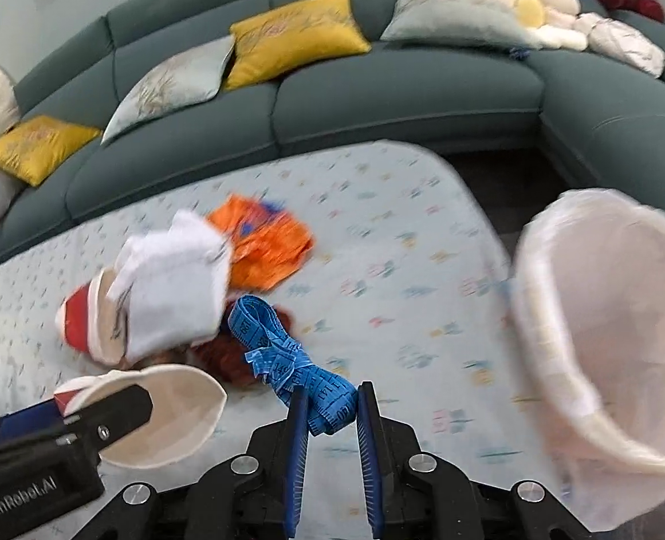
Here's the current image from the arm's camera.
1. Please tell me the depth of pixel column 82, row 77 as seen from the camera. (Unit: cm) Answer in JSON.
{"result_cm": 112.3}
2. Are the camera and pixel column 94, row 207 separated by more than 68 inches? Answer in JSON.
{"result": false}
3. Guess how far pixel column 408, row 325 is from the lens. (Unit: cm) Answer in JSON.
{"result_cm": 25.2}
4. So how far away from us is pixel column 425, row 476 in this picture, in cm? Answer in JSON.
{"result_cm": 6.7}
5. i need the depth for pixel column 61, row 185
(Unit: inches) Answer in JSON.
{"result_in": 35.6}
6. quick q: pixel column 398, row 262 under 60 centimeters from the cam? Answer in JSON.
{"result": true}
